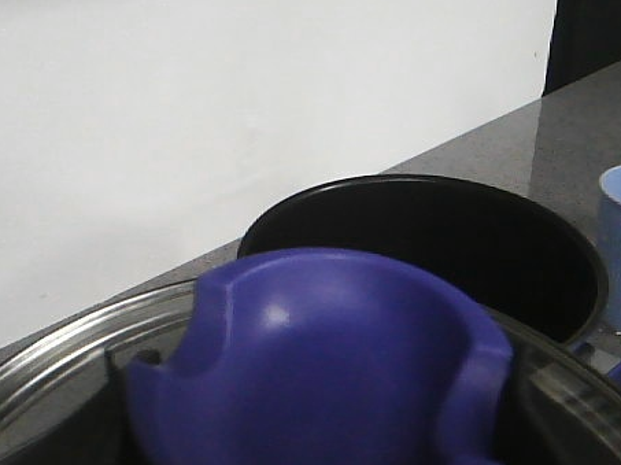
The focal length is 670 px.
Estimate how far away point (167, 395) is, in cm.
9.5
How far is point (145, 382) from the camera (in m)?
0.10
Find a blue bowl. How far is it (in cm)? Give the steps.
Position in the image: (318, 412)
Edge pixels: (129, 385), (496, 412)
Size in pixels = √((496 − 129)² + (412 − 385)²) = 368 px
Physical size ≈ 5.2 cm
Distance from the camera = focal length × physical size ÷ size in pixels = 670 × 5.2 ÷ 368 = 9.5 cm
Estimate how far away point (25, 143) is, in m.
0.43
